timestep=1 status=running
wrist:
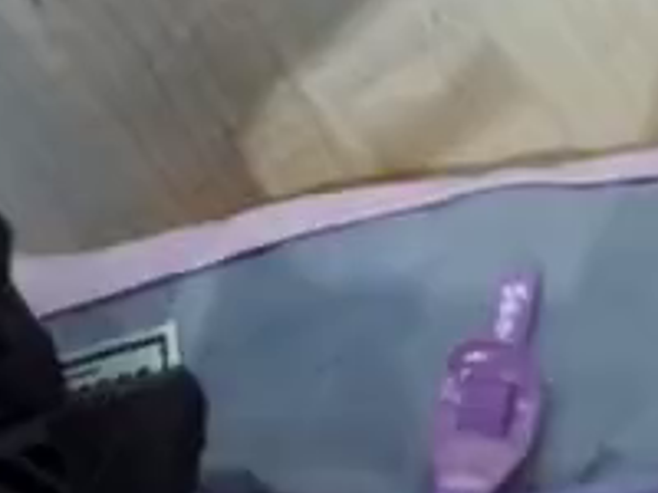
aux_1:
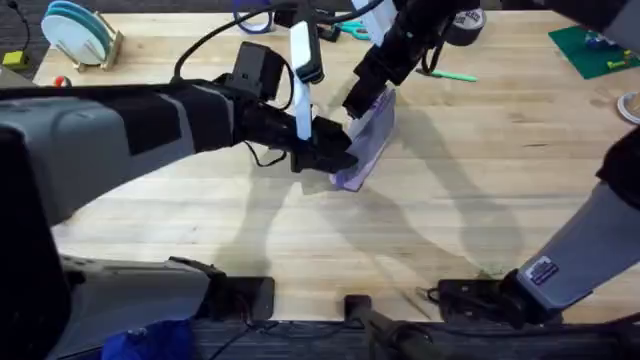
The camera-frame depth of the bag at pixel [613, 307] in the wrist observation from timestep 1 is 8.9 inches.
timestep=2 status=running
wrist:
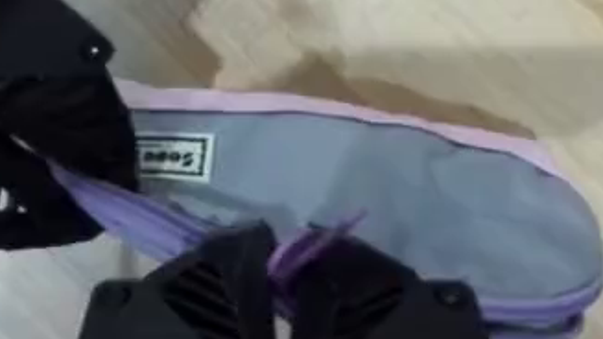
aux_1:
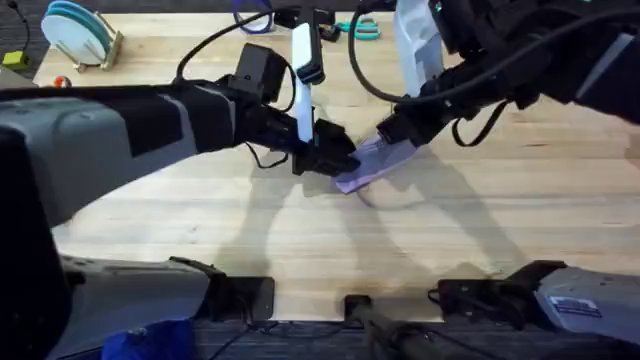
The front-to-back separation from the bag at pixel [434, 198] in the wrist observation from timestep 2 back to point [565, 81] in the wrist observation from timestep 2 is 2.4 inches.
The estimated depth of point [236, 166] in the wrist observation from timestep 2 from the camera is 9.8 inches.
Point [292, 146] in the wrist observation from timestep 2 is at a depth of 9.9 inches.
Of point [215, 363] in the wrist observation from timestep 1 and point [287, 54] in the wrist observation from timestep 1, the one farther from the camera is point [287, 54] in the wrist observation from timestep 1.
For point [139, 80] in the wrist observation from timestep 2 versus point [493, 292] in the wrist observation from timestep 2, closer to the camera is point [493, 292] in the wrist observation from timestep 2.
